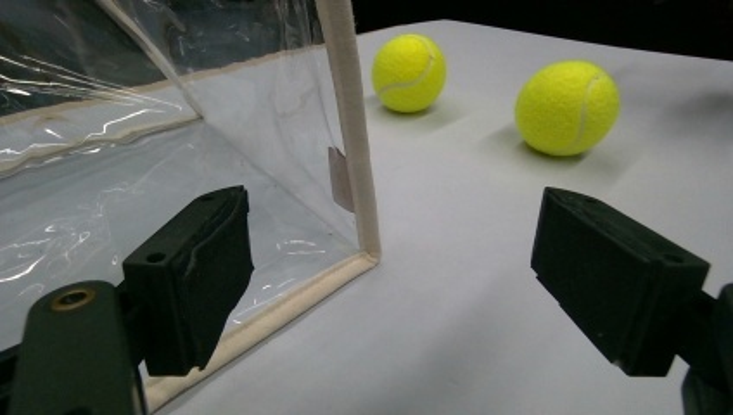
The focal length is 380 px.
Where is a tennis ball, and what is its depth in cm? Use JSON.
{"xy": [569, 101], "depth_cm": 24.5}
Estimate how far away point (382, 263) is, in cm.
19.7
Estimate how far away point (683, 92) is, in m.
0.388
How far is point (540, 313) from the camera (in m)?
0.171
